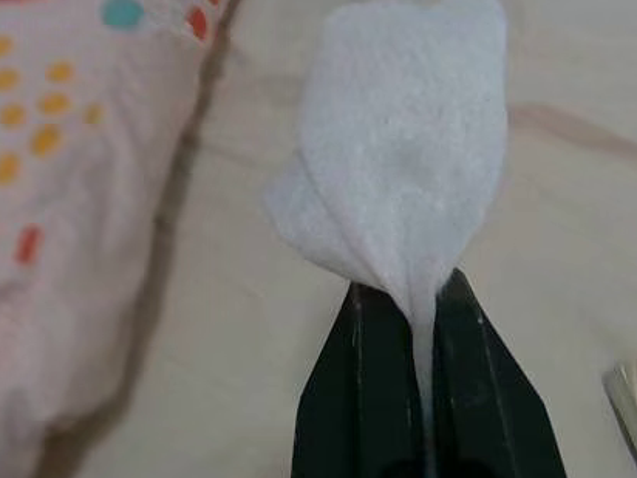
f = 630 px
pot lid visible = no
